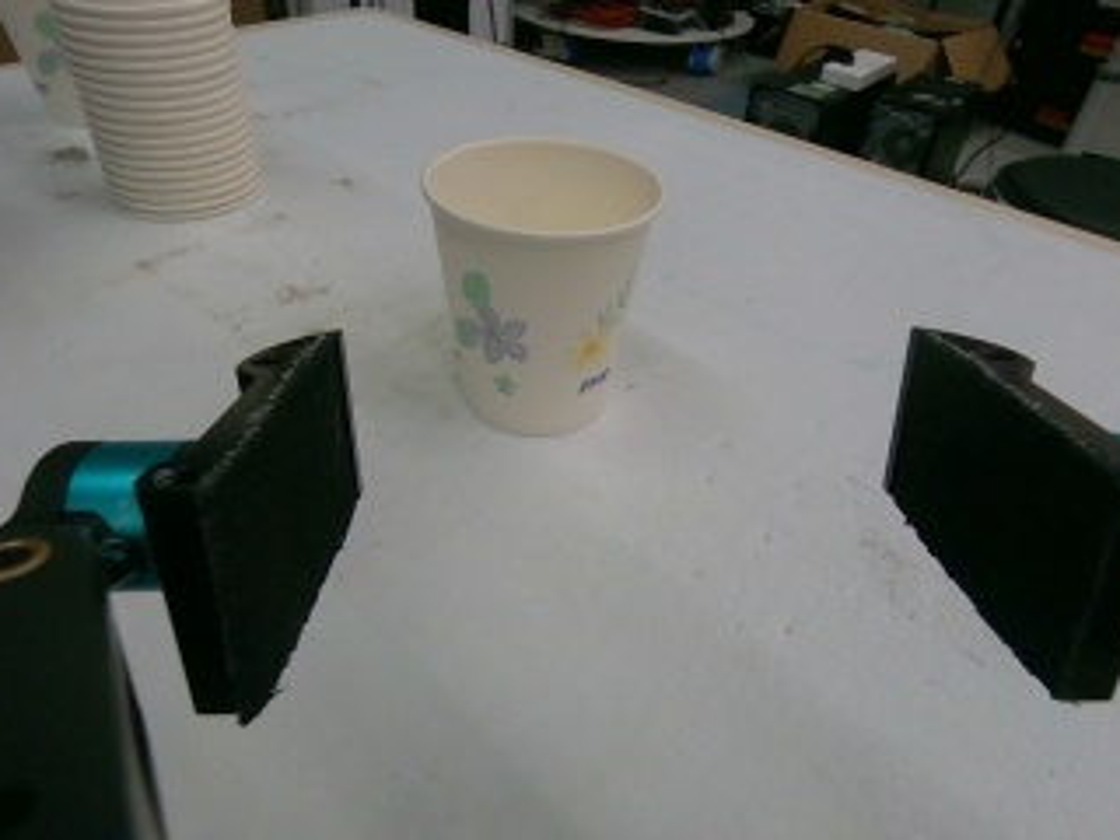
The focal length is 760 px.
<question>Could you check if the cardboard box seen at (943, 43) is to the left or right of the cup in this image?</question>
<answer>right</answer>
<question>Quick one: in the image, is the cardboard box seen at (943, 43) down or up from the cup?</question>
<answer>up</answer>
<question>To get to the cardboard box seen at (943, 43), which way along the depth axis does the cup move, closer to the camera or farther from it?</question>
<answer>farther</answer>
